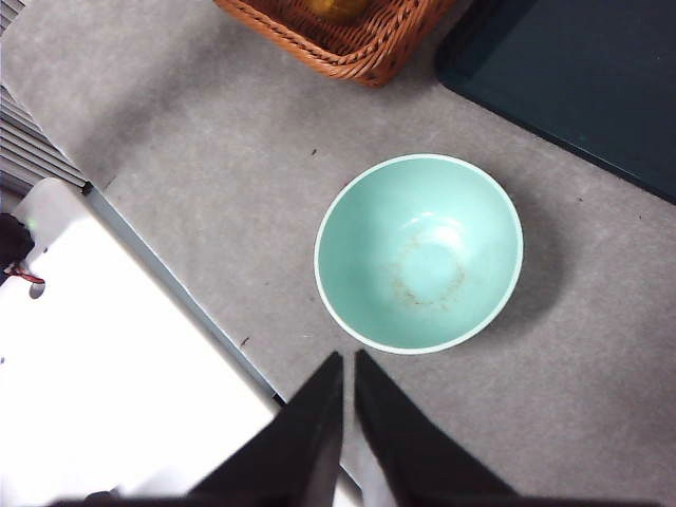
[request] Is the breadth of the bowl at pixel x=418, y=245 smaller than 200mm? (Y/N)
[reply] Y
